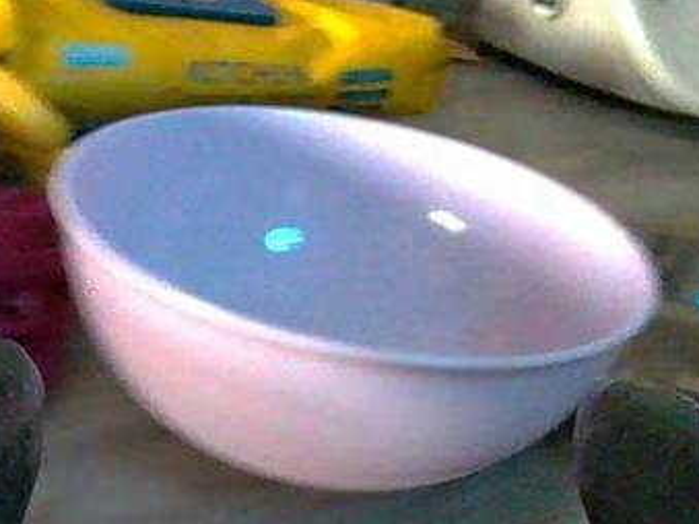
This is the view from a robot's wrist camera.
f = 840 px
What's the range from the camera to the spot at pixel x=203, y=126? (in inches)
=> That's 9.6 inches.
Need the farther of the spot at pixel x=450, y=221 and the spot at pixel x=124, y=100 from the camera.
=> The spot at pixel x=124, y=100 is further.
How far off is the spot at pixel x=559, y=393 from whoever took this picture? (in inches)
=> 6.6 inches.
Report the point-to-point distance between the spot at pixel x=559, y=393 and the spot at pixel x=262, y=510. (in inches)
=> Looks like 2.9 inches.
Could you estimate how far the spot at pixel x=262, y=510 is from the camera? (in inches)
=> 7.5 inches or so.
Checking: how far is the spot at pixel x=363, y=83 from my camera right now? (in inches)
=> 16.6 inches.
Please report the distance between the lens and the spot at pixel x=308, y=376. (in inches)
=> I'd estimate 6.1 inches.
